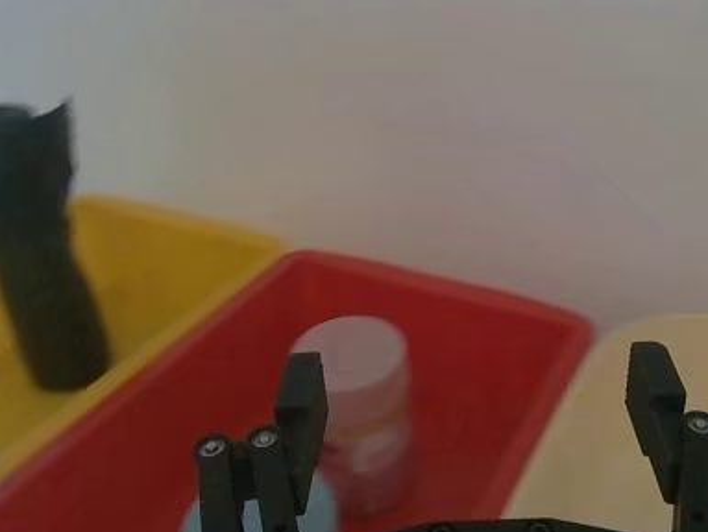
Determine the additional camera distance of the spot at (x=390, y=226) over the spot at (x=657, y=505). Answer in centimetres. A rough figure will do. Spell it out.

Fifteen centimetres

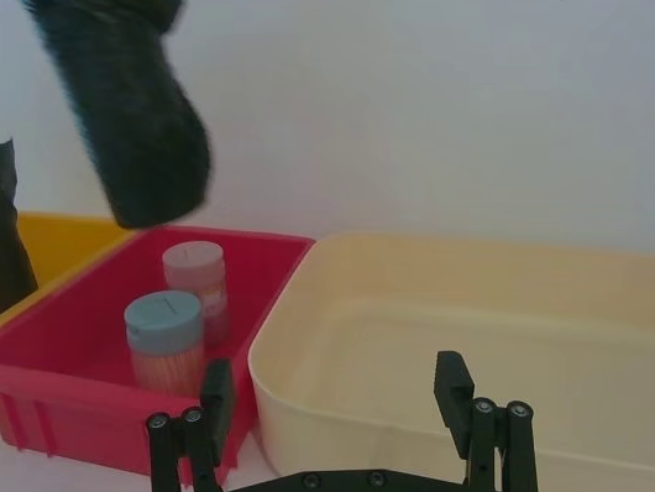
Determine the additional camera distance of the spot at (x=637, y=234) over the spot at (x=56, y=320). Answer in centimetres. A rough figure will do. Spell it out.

Eleven centimetres

